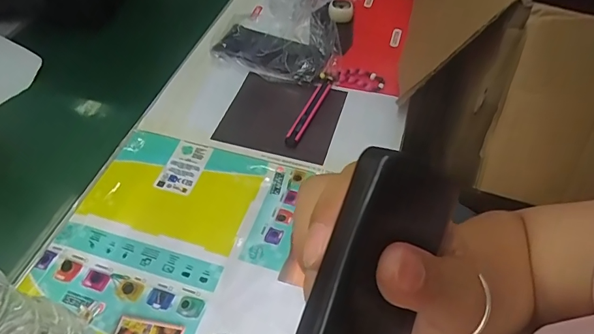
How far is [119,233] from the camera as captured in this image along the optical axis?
44.8 centimetres

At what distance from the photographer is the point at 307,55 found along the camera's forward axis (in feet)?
1.963

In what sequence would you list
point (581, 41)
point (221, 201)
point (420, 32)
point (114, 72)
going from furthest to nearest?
1. point (114, 72)
2. point (420, 32)
3. point (221, 201)
4. point (581, 41)

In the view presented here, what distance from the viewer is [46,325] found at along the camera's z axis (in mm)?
274

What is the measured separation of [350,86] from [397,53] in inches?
4.82

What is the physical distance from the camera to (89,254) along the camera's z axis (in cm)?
43.3

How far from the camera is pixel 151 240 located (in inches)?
17.40

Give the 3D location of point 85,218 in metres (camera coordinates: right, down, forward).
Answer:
(-0.229, 0.056, 0.459)

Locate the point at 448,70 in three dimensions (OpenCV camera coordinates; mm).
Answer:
(171, -109, 478)

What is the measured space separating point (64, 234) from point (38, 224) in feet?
0.870

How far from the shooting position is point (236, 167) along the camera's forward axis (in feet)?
1.657

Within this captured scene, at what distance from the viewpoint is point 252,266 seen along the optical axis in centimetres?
42.6

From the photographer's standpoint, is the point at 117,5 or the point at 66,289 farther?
the point at 117,5

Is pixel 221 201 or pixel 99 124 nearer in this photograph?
pixel 221 201

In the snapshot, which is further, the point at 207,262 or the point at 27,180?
the point at 27,180

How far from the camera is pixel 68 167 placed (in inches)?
28.56

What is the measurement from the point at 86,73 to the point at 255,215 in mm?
458

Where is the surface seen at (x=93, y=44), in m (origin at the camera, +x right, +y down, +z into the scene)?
(-0.344, -0.206, 0.714)

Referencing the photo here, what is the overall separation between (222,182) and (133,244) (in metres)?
0.118

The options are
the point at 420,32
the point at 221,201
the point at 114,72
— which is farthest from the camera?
the point at 114,72

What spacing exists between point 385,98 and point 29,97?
1.839ft

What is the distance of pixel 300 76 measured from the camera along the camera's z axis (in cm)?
59.2

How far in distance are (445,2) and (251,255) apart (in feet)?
1.292
